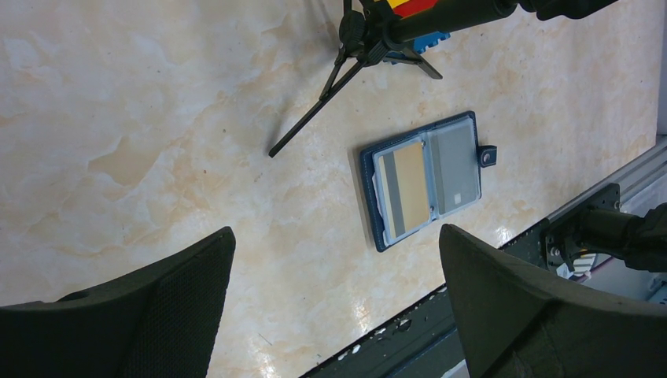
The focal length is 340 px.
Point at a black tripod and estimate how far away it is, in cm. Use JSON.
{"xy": [346, 55], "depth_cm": 26.6}
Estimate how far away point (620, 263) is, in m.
0.615
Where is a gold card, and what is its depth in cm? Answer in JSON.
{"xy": [401, 189], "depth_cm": 33.0}
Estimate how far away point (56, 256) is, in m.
0.220
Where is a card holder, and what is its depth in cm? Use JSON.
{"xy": [429, 177], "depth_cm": 34.6}
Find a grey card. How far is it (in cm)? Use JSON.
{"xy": [456, 165], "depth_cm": 36.1}
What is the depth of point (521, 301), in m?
0.082
